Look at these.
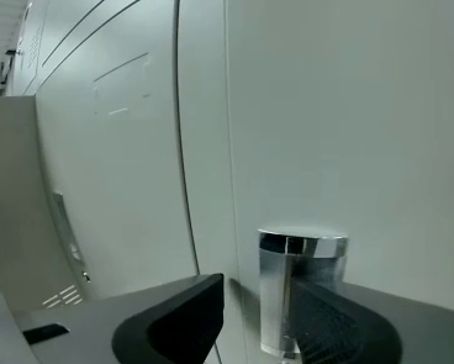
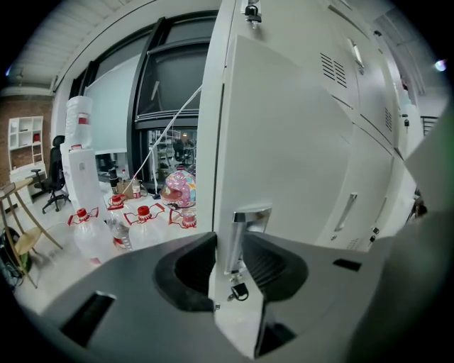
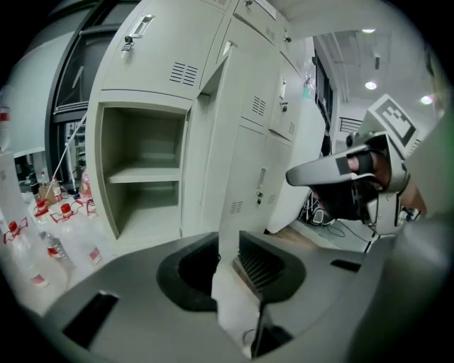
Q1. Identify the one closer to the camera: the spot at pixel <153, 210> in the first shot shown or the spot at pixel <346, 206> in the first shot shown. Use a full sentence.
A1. Looking at the spot at pixel <153, 210> in the first shot shown and the spot at pixel <346, 206> in the first shot shown, the camera sits closer to the spot at pixel <346, 206> in the first shot shown.

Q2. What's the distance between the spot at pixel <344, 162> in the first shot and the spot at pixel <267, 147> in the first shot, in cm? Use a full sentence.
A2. From the spot at pixel <344, 162> in the first shot to the spot at pixel <267, 147> in the first shot it is 3.3 centimetres.

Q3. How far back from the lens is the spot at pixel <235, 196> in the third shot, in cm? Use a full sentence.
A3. From where the picture was taken, the spot at pixel <235, 196> in the third shot is about 47.5 centimetres away.

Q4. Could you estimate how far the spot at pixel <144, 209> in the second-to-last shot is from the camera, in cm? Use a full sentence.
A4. The distance from the camera to the spot at pixel <144, 209> in the second-to-last shot is 48.0 centimetres.

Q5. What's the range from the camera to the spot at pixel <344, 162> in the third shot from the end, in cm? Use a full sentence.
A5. Judging by eye, the spot at pixel <344, 162> in the third shot from the end is 6.5 centimetres from the camera.

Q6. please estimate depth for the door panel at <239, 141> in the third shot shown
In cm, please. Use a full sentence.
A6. Along the camera's viewing axis, the door panel at <239, 141> in the third shot shown is 38.1 centimetres out.

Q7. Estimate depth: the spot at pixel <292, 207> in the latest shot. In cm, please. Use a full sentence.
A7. The camera sees the spot at pixel <292, 207> in the latest shot at a depth of 82.3 centimetres.

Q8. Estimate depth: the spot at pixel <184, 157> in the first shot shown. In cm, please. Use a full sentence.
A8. The spot at pixel <184, 157> in the first shot shown appears at a camera distance of 9.9 centimetres.

